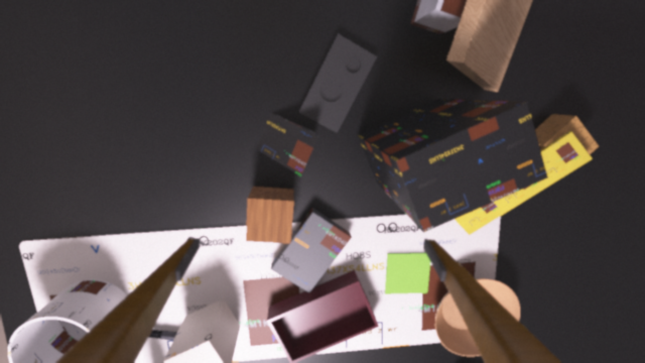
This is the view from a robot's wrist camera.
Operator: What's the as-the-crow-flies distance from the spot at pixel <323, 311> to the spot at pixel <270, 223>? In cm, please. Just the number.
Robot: 18
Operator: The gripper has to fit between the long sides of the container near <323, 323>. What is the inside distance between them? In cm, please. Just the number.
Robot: 7
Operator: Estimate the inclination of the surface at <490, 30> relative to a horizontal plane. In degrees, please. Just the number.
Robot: 44
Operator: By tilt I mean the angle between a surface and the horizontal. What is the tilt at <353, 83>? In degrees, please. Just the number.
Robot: 0
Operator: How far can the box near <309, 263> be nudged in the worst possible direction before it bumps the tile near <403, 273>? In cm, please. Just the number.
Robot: 7
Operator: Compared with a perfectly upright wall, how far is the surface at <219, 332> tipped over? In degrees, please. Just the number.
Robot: 0
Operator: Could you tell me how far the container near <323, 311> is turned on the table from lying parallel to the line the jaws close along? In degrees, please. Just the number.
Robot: 24
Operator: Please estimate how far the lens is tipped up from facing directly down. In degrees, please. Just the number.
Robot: 15
